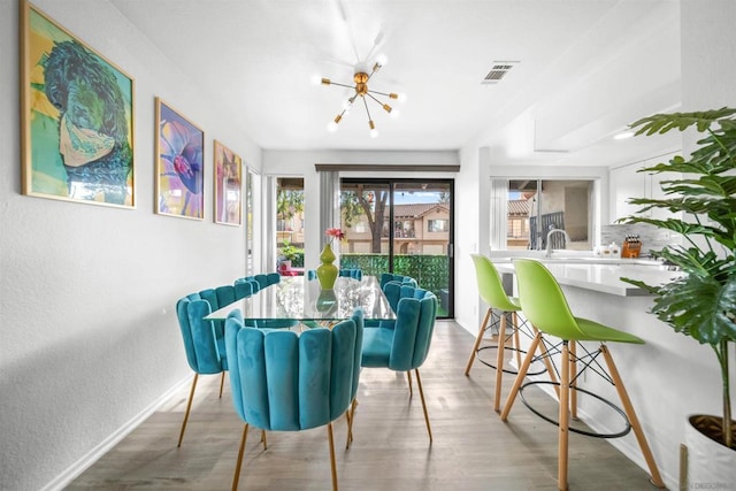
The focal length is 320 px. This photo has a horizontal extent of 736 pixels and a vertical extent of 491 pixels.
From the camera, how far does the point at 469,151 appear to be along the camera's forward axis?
4.28m

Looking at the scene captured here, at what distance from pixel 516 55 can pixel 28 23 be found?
2.72m

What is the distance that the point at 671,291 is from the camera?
1.06 m

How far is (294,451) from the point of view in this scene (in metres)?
1.80

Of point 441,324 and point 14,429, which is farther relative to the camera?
point 441,324

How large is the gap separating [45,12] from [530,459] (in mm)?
3243

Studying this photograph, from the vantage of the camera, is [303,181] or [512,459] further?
[303,181]

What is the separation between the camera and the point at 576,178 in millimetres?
4559

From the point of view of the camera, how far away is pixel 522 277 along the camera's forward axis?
1.77 m

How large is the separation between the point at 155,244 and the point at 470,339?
339 centimetres

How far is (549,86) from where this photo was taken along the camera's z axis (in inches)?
106

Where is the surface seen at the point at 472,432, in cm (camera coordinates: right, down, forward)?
(64, 116, 198)

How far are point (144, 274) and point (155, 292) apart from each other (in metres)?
0.18

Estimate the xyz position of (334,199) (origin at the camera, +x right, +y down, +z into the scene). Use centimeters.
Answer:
(-50, -68, 473)

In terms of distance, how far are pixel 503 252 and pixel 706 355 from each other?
309cm

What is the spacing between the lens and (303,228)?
4852 millimetres

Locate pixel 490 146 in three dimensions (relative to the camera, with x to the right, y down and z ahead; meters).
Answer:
(1.50, -1.21, 3.92)

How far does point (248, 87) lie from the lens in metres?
2.81

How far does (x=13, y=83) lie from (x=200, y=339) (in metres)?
1.36

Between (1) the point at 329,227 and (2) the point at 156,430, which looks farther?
(1) the point at 329,227

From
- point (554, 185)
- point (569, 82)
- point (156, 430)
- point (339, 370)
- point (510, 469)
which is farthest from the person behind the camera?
point (554, 185)

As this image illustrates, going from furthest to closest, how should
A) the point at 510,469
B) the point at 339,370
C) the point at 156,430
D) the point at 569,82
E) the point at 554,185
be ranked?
the point at 554,185, the point at 569,82, the point at 156,430, the point at 510,469, the point at 339,370

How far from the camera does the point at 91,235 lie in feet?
5.57
